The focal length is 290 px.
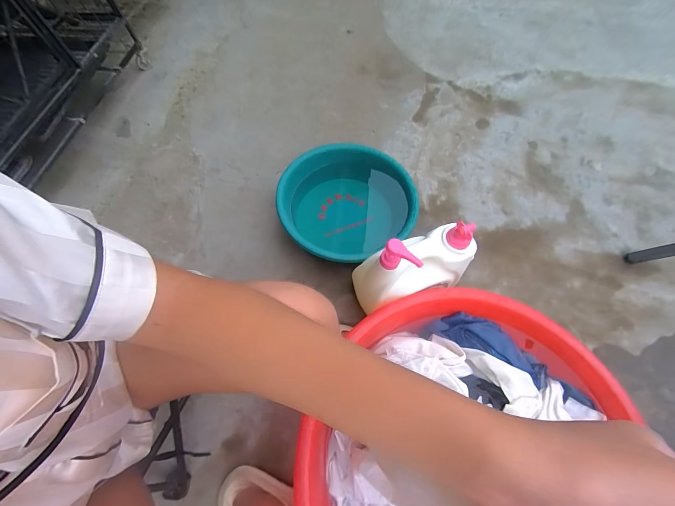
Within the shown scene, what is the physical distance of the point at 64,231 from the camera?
16.3 cm

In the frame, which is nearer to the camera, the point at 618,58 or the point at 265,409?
the point at 265,409

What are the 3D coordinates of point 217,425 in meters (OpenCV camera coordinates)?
(-0.258, 0.371, 0.625)

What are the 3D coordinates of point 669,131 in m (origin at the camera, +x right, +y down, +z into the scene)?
(1.261, -0.463, 1.102)

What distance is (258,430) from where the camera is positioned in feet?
2.048

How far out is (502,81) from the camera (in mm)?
1175

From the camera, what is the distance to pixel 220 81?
119.1 cm

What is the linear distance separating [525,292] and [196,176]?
1032 millimetres

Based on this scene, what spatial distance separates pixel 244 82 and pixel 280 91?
19.9cm

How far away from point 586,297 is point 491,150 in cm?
54.2

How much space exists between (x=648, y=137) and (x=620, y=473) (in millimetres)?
1509

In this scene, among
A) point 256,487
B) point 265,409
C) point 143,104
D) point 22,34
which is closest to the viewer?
point 256,487

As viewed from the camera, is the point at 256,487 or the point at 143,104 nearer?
the point at 256,487

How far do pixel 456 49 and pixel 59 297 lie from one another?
1583 millimetres

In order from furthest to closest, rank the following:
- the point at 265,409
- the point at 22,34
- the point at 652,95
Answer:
the point at 652,95 > the point at 22,34 > the point at 265,409

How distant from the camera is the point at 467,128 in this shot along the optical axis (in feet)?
3.459

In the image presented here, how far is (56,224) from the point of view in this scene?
16.2 centimetres

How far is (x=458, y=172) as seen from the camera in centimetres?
95.8

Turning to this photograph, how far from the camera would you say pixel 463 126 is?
3.462 ft

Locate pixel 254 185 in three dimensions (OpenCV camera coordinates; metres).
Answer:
(-0.262, -0.214, 0.912)

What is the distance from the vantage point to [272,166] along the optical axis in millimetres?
945

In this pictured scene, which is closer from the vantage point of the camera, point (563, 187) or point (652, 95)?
point (563, 187)

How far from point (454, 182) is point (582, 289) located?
46.5 cm
